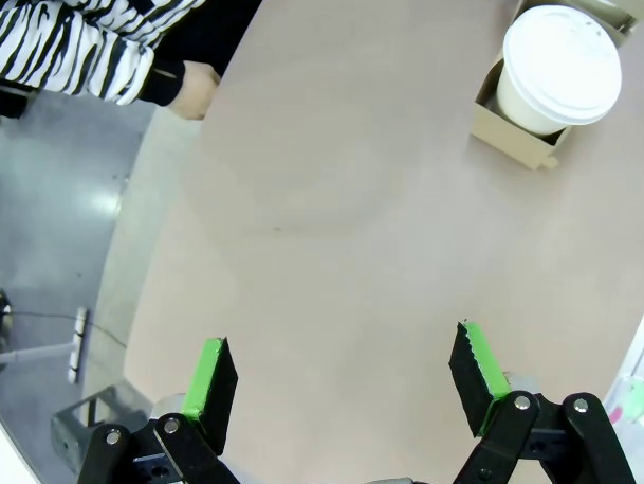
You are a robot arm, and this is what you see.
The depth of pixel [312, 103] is 0.447 m.
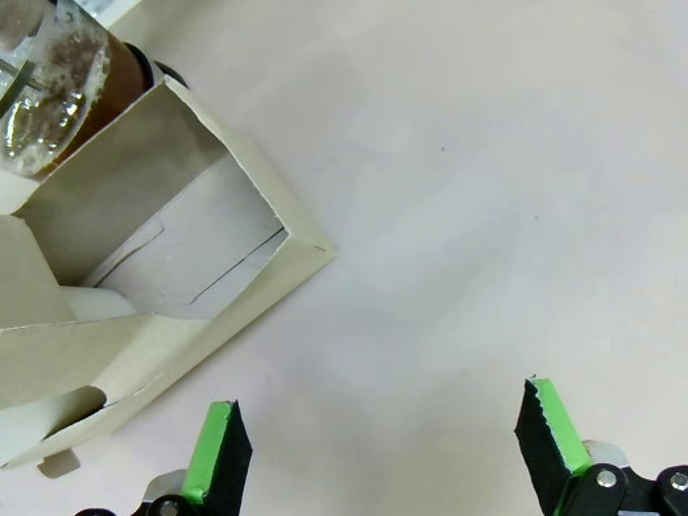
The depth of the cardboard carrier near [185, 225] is 0.260 m.
